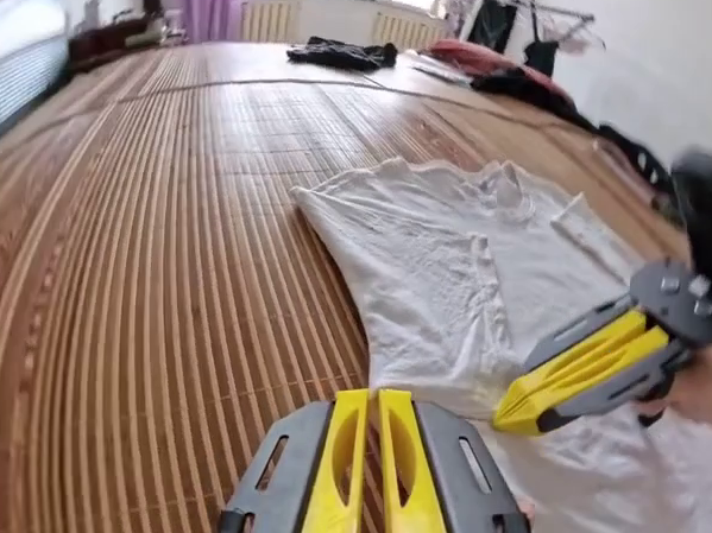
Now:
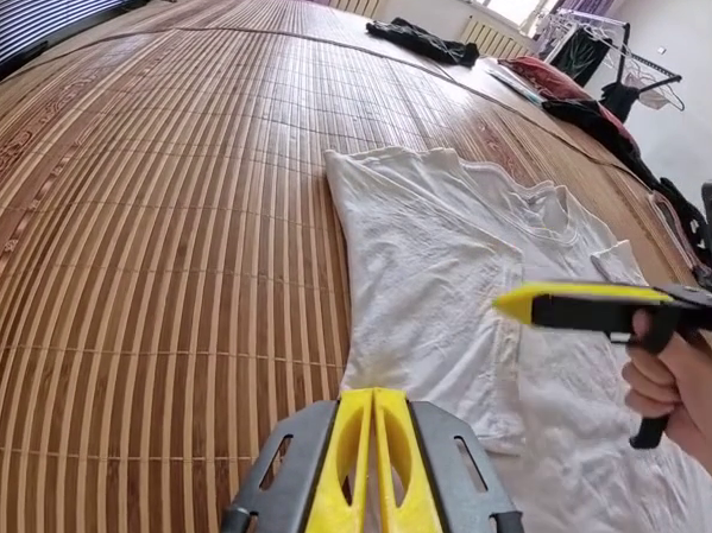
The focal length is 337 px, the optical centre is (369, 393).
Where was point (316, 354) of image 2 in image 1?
[338, 369]
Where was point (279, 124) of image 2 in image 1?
[242, 174]
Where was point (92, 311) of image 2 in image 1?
[133, 381]
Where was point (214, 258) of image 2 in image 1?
[227, 310]
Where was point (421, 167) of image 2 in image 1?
[377, 184]
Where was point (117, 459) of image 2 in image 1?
[194, 500]
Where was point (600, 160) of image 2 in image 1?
[538, 123]
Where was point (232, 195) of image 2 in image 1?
[223, 252]
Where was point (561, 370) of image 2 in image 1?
[547, 332]
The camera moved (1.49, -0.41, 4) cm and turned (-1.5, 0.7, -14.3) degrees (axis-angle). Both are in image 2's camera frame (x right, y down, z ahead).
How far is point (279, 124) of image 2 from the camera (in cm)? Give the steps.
In image 1: (242, 174)
Lens distortion: too large to triangulate
Estimated depth ≈ 34.5 cm
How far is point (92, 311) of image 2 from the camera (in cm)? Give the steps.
In image 1: (133, 381)
Lens distortion: too large to triangulate
Estimated depth ≈ 18.9 cm
